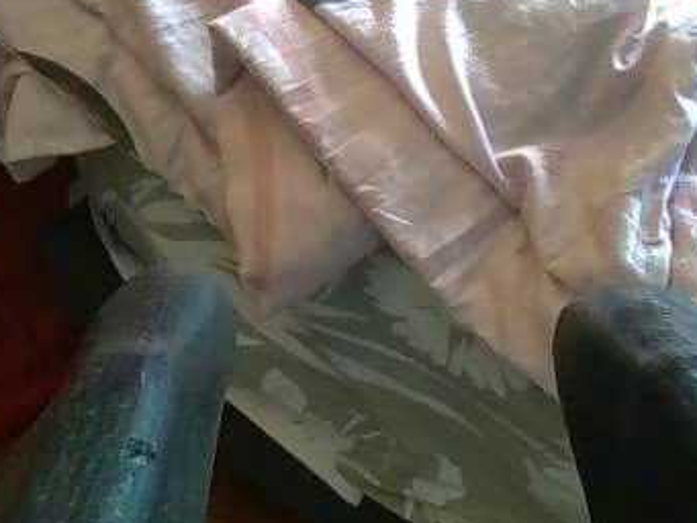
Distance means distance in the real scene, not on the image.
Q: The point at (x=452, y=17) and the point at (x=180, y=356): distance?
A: Measured point to point, the point at (x=452, y=17) and the point at (x=180, y=356) are 35.8 centimetres apart.
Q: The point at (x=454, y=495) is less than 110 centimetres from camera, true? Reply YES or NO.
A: YES.
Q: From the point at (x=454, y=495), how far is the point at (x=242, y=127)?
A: As the crow flies, the point at (x=454, y=495) to the point at (x=242, y=127) is 27.0 centimetres.
